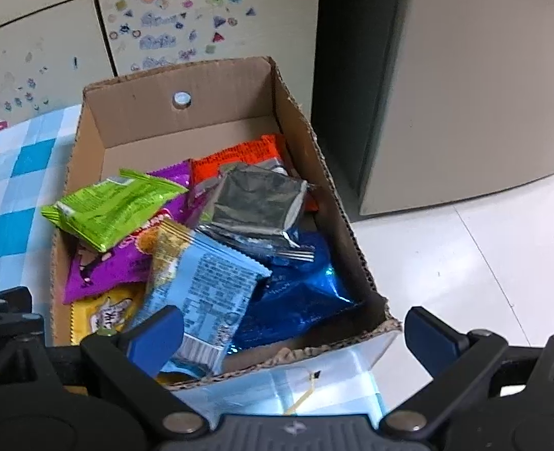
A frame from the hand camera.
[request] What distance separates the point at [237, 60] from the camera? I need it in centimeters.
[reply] 33.4 centimeters
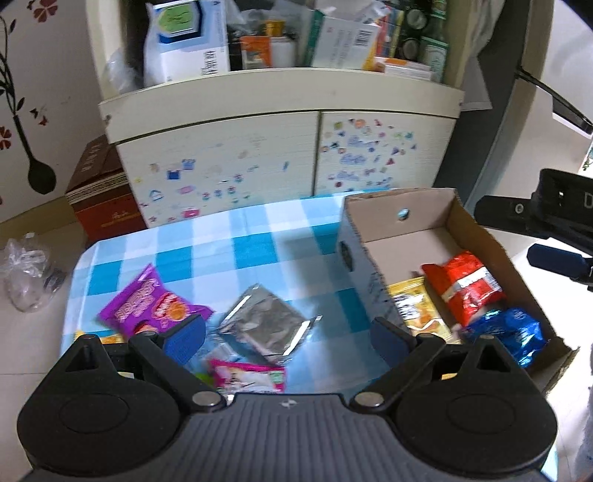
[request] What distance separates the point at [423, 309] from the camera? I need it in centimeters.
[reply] 26.9 centimeters
